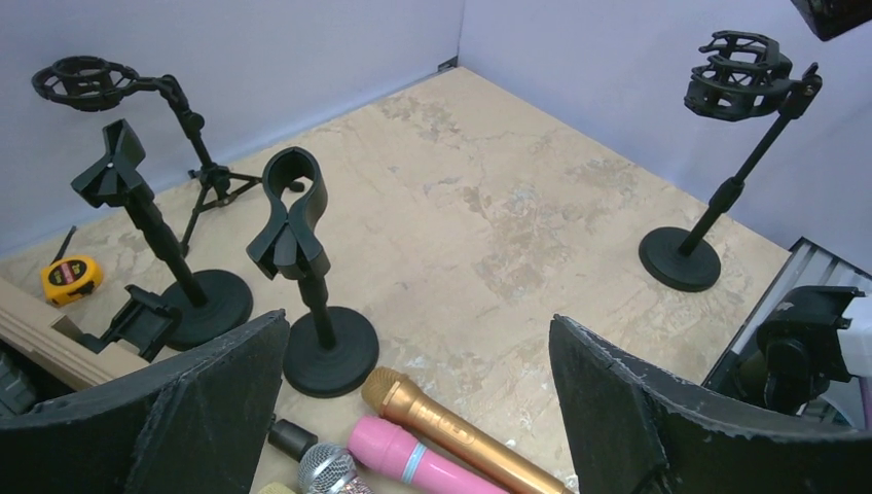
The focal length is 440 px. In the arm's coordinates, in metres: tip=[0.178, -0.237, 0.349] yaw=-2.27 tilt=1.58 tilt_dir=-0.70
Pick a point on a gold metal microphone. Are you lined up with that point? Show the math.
Gold metal microphone: at (395, 396)
Where the gripper would land if it went straight down: below the picture
Gap right in the picture ≈ -0.027 m
Gap up in the picture ≈ 0.102 m
Picture right, in the arm's axes = (cos(yaw), sin(yaw)) = (cos(-2.27), sin(-2.27)) = (-0.644, -0.765)
Picture up, in the arm's axes = (-sin(yaw), cos(yaw)) = (0.765, -0.644)
Move = gap right · picture right + gap up · picture up = -0.027 · (-0.644, -0.765) + 0.102 · (0.765, -0.644) = (0.095, -0.045) m
Goal = tip + move = (0.178, -0.237) + (0.095, -0.045) = (0.273, -0.282) m
Length of the move = √(0.095² + (-0.045)²) = 0.105 m
Lined up (within 0.02 m)? 0.105 ≥ 0.02, so no
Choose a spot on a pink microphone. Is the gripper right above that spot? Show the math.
Pink microphone: at (386, 448)
Where the gripper would land if it went straight down: below the picture
Gap right in the picture ≈ -0.034 m
Gap up in the picture ≈ 0.055 m
Picture right, in the arm's axes = (cos(yaw), sin(yaw)) = (cos(-2.27), sin(-2.27)) = (-0.644, -0.765)
Picture up, in the arm's axes = (-sin(yaw), cos(yaw)) = (0.765, -0.644)
Move = gap right · picture right + gap up · picture up = -0.034 · (-0.644, -0.765) + 0.055 · (0.765, -0.644) = (0.064, -0.009) m
Goal = tip + move = (0.178, -0.237) + (0.064, -0.009) = (0.242, -0.246) m
Length of the move = √(0.064² + (-0.009)²) = 0.065 m
Lined up (within 0.02 m)? 0.065 ≥ 0.02, so no
